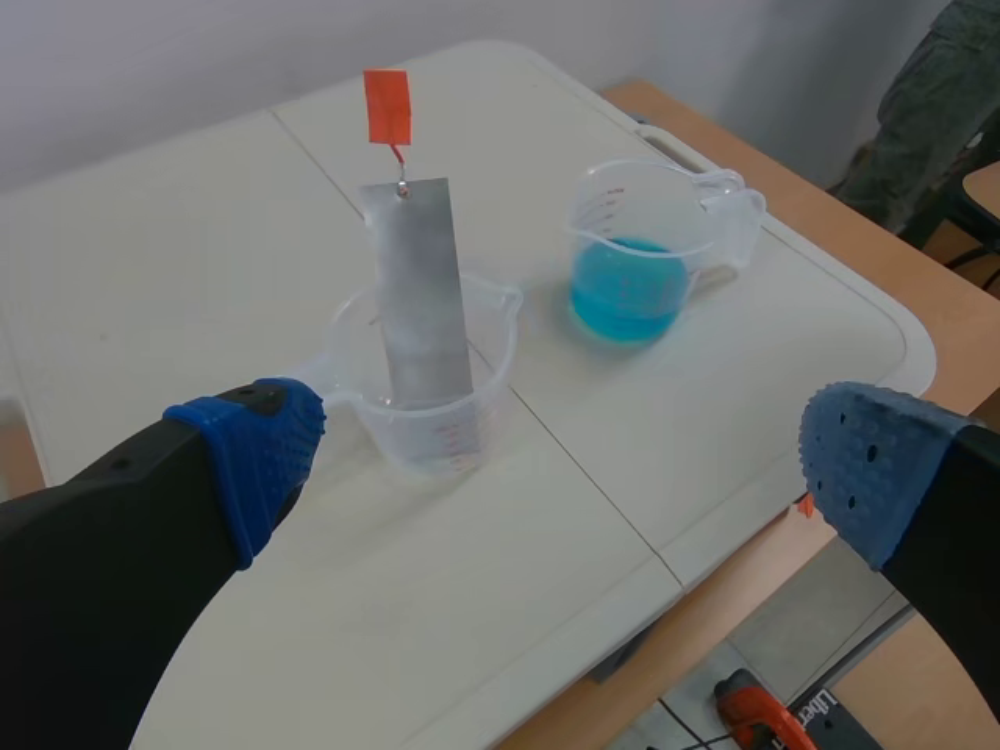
How broad is the handle? Use a full sentence.

The handle is approximately 2.1 cm in width.

Camera distance of the plate? Use a full sentence.

In this image, the depth of the plate is roughly 31.9 cm.

